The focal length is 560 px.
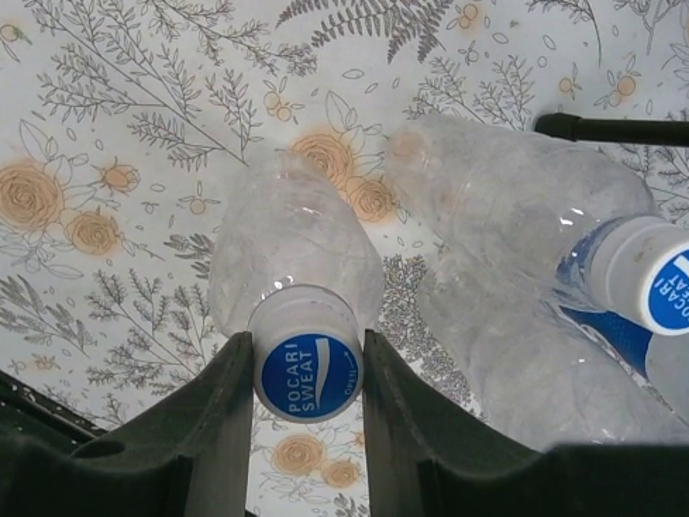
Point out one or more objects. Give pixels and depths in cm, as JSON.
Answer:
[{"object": "bottle", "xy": [288, 245], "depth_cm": 18.5}, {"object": "blue label", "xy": [612, 330], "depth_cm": 28.1}, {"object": "cap", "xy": [307, 376], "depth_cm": 13.4}]

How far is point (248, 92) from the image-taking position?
1.035 ft

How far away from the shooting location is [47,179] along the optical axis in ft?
1.013

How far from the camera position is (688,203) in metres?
0.404

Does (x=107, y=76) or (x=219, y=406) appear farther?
(x=107, y=76)

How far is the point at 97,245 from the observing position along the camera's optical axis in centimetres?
32.8

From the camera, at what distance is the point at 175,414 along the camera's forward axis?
0.279 ft

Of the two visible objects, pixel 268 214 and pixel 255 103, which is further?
pixel 255 103

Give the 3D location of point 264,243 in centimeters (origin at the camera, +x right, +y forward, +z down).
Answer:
(-2.7, 18.7, -0.5)

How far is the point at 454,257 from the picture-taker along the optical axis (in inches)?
14.98

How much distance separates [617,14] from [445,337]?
0.758 feet

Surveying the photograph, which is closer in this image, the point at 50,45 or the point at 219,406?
the point at 219,406

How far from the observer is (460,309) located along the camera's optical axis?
397 millimetres

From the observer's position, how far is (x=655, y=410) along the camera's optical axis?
244mm

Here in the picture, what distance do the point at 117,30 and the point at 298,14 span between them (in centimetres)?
9.7

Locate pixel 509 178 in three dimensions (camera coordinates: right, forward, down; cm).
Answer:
(6.4, 21.9, -3.1)

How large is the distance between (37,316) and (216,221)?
0.421 feet

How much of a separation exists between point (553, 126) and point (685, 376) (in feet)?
0.546
